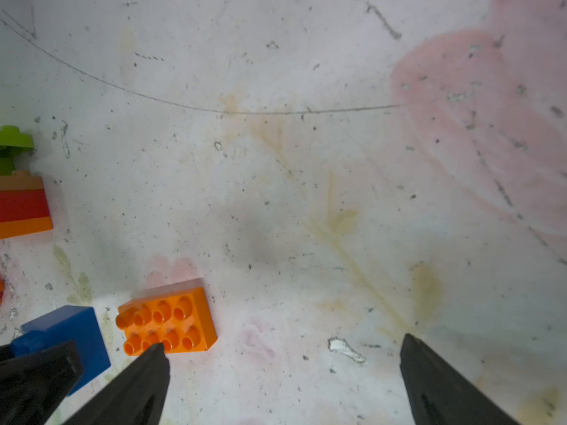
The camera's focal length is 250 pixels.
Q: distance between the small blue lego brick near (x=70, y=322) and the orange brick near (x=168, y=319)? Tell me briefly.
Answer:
Around 44 mm, point to point.
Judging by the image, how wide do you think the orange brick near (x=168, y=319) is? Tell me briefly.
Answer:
roughly 38 mm
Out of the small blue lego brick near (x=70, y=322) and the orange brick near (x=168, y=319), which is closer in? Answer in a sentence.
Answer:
The small blue lego brick is nearer.
